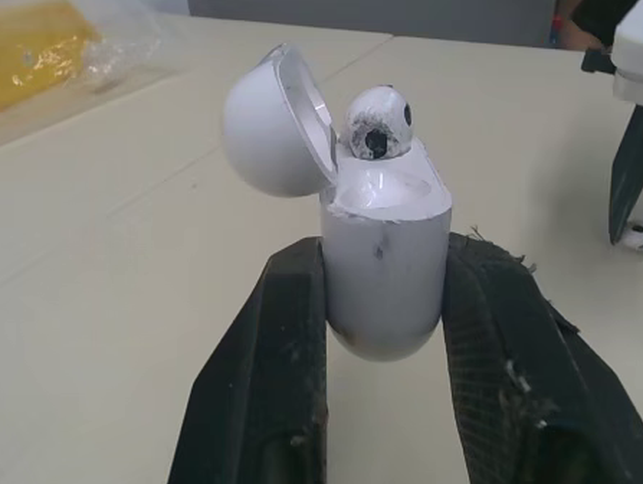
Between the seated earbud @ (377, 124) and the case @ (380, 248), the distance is 1.9 cm.
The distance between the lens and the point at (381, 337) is 8.7 cm.
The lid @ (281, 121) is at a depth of 7.9 cm.
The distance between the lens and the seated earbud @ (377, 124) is 8.3 cm.
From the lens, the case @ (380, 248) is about 8.0 cm away.
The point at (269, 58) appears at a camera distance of 8.4 cm.
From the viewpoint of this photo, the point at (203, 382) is 6.7 cm away.
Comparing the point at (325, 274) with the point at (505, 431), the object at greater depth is the point at (325, 274).
